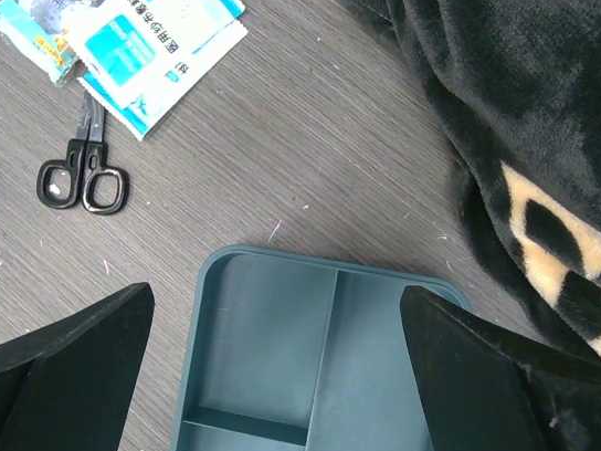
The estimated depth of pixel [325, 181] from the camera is 27.6 centimeters.
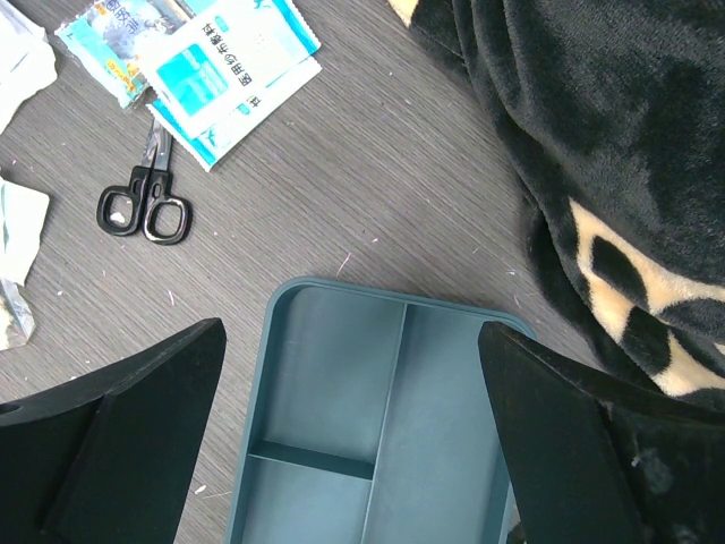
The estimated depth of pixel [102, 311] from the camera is 29.0 centimeters.
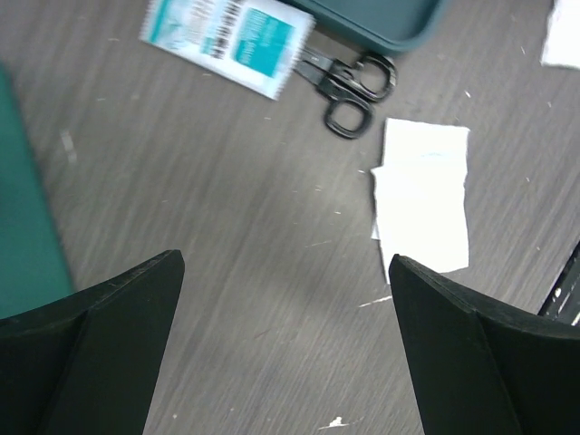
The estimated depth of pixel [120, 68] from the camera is 25.3 centimeters.
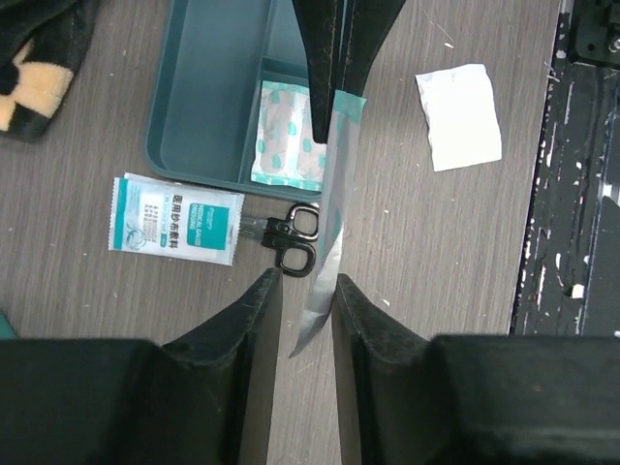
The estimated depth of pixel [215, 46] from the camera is 32.1 centimeters.
